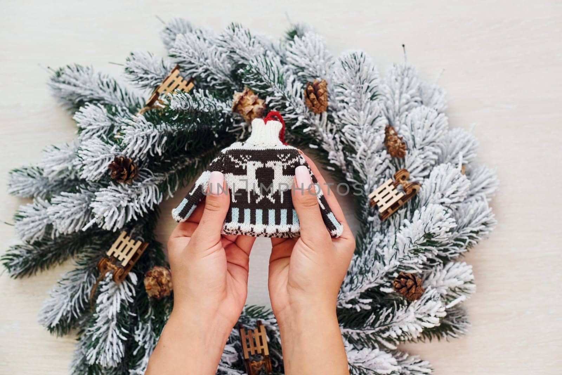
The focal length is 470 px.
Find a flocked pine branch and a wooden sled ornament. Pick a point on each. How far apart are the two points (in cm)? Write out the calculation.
Flocked pine branch: pixel (89, 89), depth ≈ 47.3 cm
Wooden sled ornament: pixel (168, 88), depth ≈ 44.1 cm
Difference across the image ≈ 8.7 cm
Depth difference = 47.3 − 44.1 = 3.2 cm
Total distance = √(difference across the image² + depth difference²) = √(8.7² + 3.2²) = 9.3 cm
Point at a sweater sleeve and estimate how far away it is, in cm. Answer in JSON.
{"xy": [325, 207], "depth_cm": 38.6}
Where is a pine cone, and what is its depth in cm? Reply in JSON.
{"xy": [248, 105], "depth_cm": 42.7}
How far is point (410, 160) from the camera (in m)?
0.44
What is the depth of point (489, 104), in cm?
49.4
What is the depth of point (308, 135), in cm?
44.9
